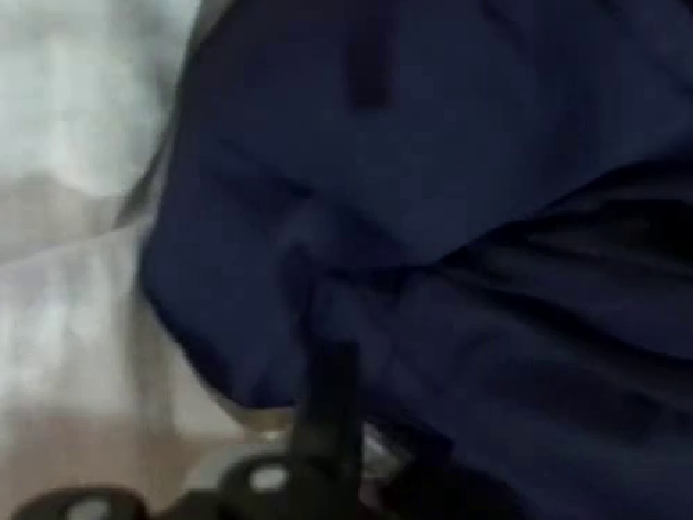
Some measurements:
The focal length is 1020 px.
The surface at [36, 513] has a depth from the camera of 110 mm.
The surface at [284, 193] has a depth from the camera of 203 mm.
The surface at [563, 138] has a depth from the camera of 186 mm.
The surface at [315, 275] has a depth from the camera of 222 mm.
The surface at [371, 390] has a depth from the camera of 268 mm.
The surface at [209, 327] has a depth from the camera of 219 mm.
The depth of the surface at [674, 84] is 173 mm.
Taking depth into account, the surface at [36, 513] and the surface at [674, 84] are 123 mm apart.
